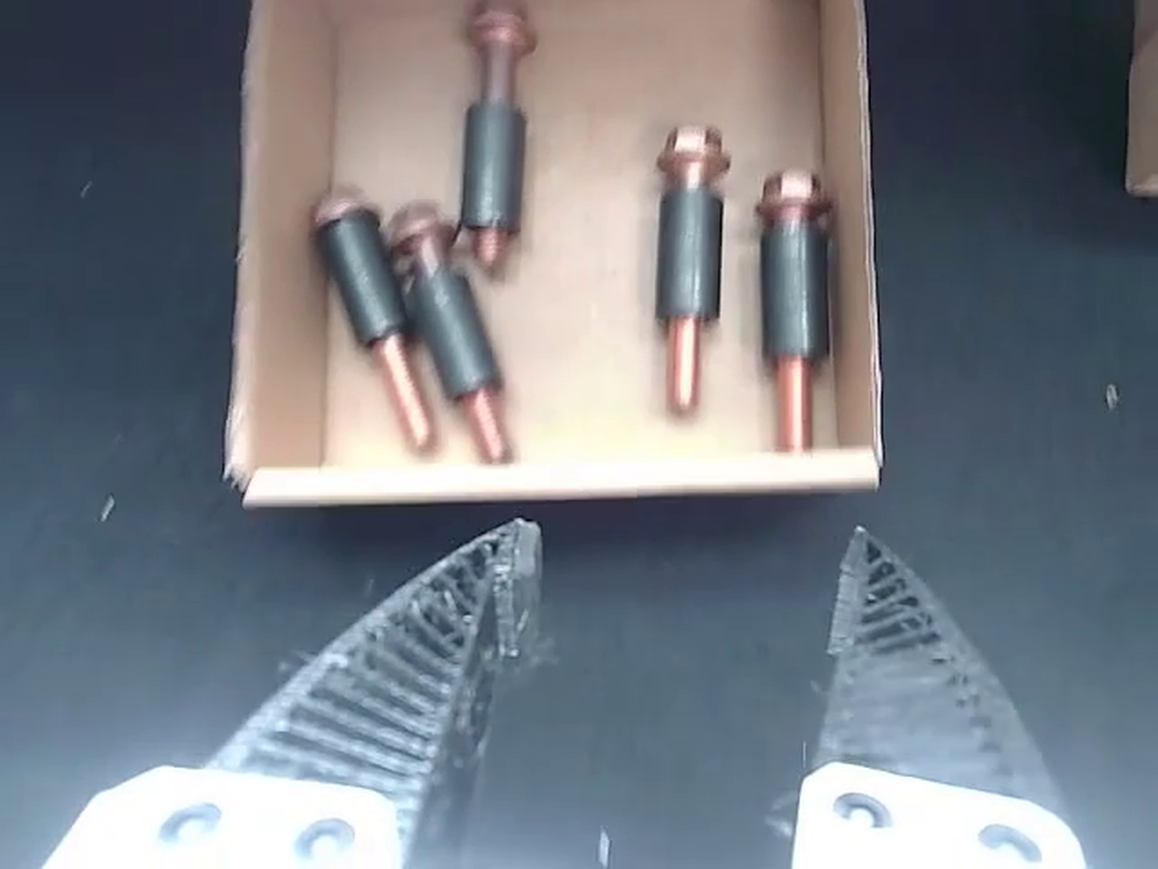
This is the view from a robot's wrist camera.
Q1. To slide the smooth grey tubular sleeve at column 793, row 245 away from the centre of the photo, which side of it should you push on, right or left?
(A) right
(B) left
A1. B

Q2. Cropping away the half of the image with the part of the cardboard box at column 359, row 85, which half would be kept, right or left?
(A) left
(B) right
A2. B

Q3. Suppose the smooth grey tubular sleeve at column 793, row 245 gets flicked horizontally so it crosses the whole picture before leaving. Does it go left or right?
(A) right
(B) left
A3. B

